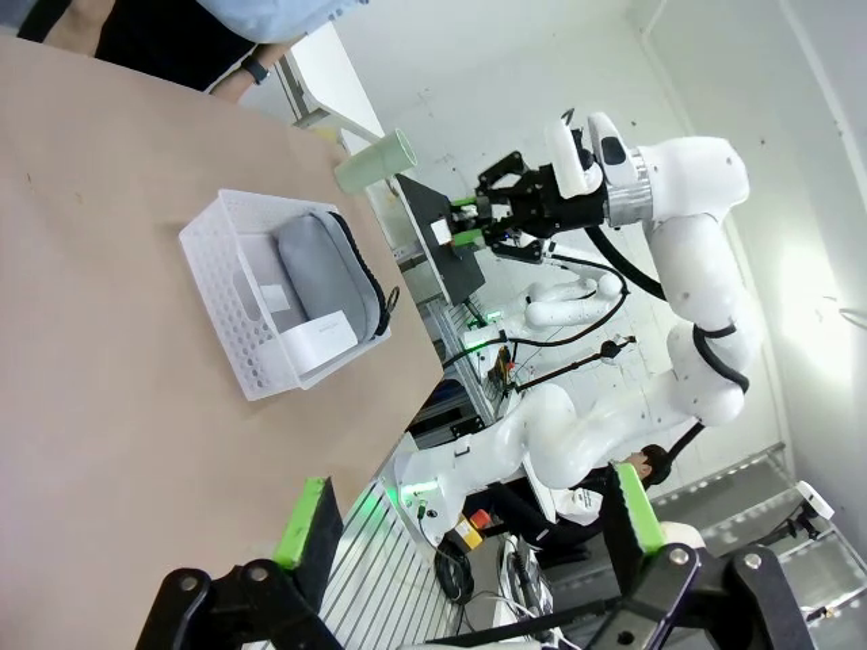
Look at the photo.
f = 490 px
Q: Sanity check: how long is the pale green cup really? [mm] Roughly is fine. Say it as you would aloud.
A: One hundred sixty-nine millimetres.
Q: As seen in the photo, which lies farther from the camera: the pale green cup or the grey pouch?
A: The pale green cup.
